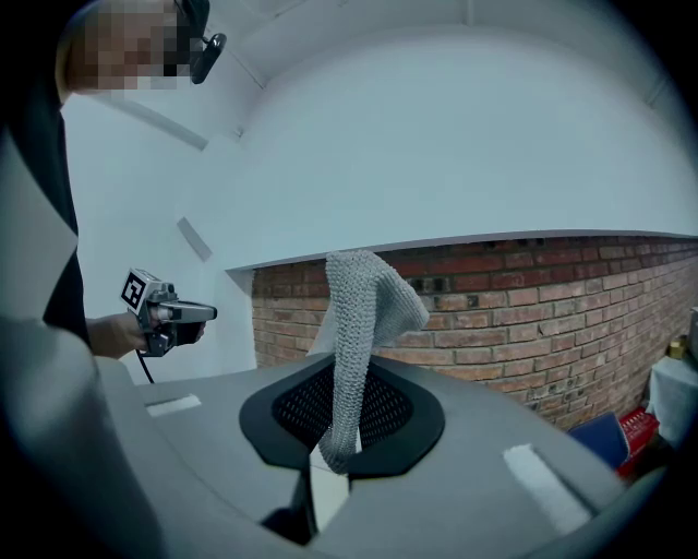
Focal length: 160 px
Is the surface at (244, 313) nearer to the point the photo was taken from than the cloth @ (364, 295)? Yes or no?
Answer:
No.
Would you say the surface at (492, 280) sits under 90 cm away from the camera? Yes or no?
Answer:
Yes.
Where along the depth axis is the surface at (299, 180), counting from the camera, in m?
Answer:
0.540 m.
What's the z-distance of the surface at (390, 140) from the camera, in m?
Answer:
0.417 m.
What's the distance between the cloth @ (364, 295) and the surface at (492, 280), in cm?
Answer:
54.9 cm.
